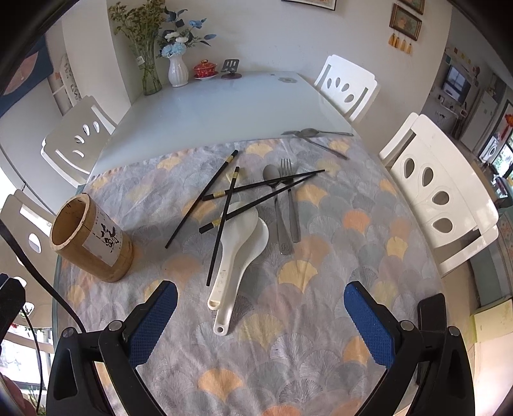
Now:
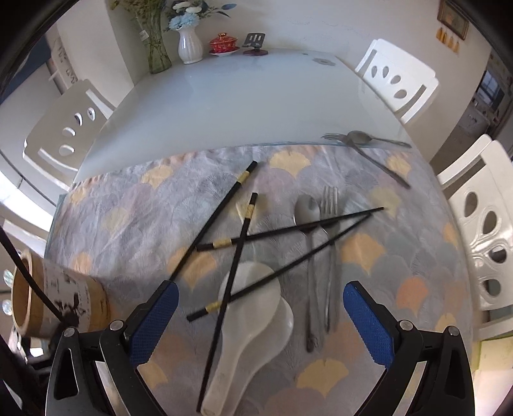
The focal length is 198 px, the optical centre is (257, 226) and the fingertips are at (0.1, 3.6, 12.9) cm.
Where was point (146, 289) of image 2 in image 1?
[165, 229]
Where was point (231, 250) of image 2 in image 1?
[225, 197]
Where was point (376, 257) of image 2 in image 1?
[321, 197]
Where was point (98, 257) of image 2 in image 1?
[124, 218]
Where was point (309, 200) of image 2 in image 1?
[272, 167]
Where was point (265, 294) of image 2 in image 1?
[248, 215]
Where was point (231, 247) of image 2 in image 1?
[225, 196]
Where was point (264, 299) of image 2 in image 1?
[248, 218]
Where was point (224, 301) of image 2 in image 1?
[222, 219]
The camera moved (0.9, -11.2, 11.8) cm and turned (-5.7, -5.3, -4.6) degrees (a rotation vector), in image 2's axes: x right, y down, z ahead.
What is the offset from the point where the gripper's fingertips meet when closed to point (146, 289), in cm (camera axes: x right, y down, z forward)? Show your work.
Match in image 1: (165, 229)
Lens distortion: too large to triangulate
Estimated depth ≈ 19.8 cm
Right of the camera ≈ -13.1 cm
Down from the camera ≈ 7.4 cm
Offset = (right, down, depth) - fingertips = (-13.1, 7.4, 19.8) - (0.1, 3.6, 12.9) = (-13.2, 3.8, 6.9) cm
Between the fingers? no
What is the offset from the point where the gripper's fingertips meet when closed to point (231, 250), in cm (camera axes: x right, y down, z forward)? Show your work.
Match in image 1: (225, 197)
Lens distortion: small
Without the rotation = (225, 197) rotated by (5.7, 5.3, 4.6) degrees = (246, 175)
Disparity in y = 175 - 250 = -75 px
Pixels from centre = 175 - 226 = -51 px
Depth = (focal length * move down - pixels from centre * move ahead) / disparity = (198 * (-11.2) - (-51) * 11.8) / (-75) = (-2217.6 - (-601.8)) / (-75) = -1615.8 / (-75) = 21.5 cm
Right of the camera = (x - centre x) * depth / focal length = (231 - 257) * 21.5 / 198 = -2.8 cm
Down from the camera = (y - centre y) * depth / focal length = (250 - 226) * 21.5 / 198 = 2.6 cm
Offset = (right, down, depth) - fingertips = (-2.8, 2.6, 21.5) - (0.1, 3.6, 12.9) = (-2.9, -1.0, 8.6) cm
Between the fingers? no
